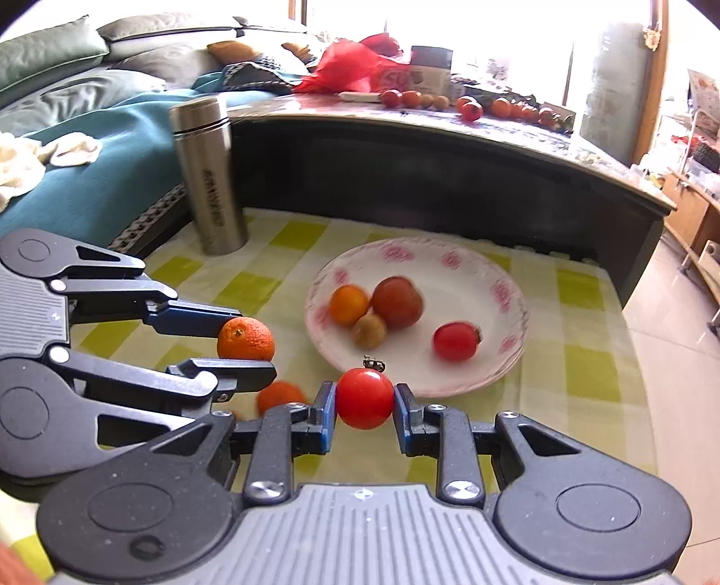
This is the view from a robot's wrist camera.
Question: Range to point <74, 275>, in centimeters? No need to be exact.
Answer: 11 centimeters.

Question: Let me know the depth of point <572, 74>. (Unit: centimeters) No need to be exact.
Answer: 166 centimeters.

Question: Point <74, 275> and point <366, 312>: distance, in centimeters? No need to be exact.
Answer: 20 centimeters.

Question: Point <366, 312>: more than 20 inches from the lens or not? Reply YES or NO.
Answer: NO.

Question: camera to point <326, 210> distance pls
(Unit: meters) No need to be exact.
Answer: 0.42 meters.

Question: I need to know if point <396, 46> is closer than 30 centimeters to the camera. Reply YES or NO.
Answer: NO.

